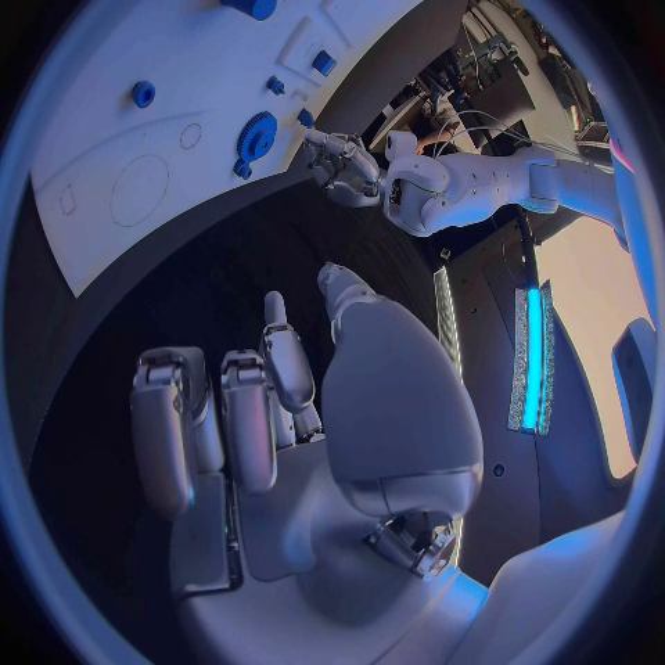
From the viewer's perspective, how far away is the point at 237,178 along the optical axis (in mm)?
235

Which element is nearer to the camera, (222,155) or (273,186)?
(222,155)

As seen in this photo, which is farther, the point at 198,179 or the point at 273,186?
the point at 273,186

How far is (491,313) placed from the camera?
1.439 metres

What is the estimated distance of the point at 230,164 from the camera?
19.7cm

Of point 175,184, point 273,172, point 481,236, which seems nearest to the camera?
point 175,184

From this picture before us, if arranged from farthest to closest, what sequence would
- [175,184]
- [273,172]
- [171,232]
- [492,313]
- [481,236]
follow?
[481,236], [492,313], [273,172], [171,232], [175,184]

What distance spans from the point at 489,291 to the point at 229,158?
235.0cm

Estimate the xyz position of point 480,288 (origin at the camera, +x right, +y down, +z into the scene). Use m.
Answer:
(1.753, -0.403, 1.707)

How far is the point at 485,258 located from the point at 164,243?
2.854 m

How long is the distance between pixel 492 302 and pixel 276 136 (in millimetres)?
2178

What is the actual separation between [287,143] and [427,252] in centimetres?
288.4

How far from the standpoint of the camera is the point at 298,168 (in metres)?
0.444

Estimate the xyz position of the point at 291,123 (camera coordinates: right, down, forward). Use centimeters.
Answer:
(-5.7, -27.1, 22.9)

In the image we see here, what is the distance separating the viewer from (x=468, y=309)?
172.5 cm

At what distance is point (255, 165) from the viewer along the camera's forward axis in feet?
0.823

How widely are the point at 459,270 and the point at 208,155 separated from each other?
288.8 cm

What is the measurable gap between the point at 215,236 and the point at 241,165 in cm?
14.2

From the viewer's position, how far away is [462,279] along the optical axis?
2.062 m

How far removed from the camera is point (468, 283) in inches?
75.29

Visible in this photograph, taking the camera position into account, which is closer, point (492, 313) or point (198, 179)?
point (198, 179)

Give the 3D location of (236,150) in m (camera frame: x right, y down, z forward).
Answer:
(-0.120, -0.192, 0.185)

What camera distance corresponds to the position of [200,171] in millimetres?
160
